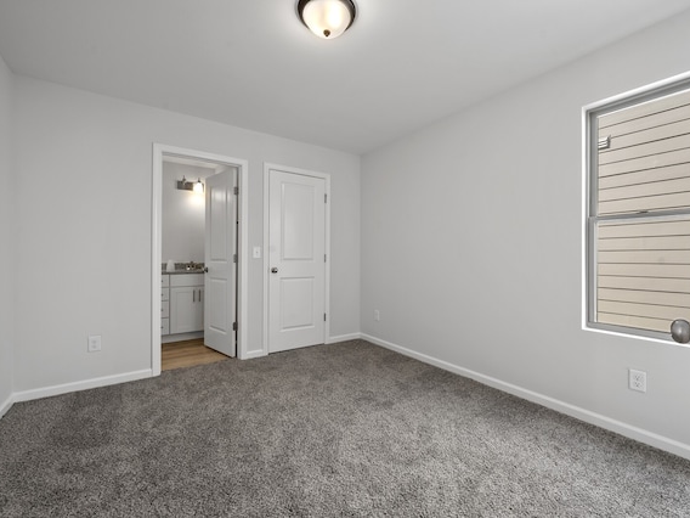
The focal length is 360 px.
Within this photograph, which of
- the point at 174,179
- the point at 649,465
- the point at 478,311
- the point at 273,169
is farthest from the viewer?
the point at 174,179

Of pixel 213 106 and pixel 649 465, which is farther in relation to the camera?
pixel 213 106

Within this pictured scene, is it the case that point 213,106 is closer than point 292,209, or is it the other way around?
point 213,106

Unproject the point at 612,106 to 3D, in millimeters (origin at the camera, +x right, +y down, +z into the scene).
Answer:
(1767, -1005, 2296)

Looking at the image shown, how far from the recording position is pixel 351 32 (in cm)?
220

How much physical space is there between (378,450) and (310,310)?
246cm

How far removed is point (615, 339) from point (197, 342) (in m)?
4.46

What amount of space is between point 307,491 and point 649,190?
259 centimetres

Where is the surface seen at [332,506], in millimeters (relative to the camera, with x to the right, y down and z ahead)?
(-54, 1089, 1567)

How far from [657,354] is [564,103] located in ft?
5.68

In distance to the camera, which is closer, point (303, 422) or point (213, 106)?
point (303, 422)

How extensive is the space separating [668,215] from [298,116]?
299 centimetres

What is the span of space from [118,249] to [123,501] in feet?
7.06

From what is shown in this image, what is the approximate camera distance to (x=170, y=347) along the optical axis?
446 centimetres

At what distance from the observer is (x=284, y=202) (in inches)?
163

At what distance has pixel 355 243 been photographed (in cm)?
472

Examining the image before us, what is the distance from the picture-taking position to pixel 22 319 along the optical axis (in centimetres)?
277

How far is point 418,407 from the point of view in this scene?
8.48 feet

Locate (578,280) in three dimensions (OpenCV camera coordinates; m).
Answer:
(1.60, 0.15, 2.39)

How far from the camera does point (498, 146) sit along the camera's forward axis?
2.94 m

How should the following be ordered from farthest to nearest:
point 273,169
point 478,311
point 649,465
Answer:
1. point 273,169
2. point 478,311
3. point 649,465

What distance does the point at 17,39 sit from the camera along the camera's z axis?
7.61 feet

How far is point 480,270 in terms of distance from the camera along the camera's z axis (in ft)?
10.2
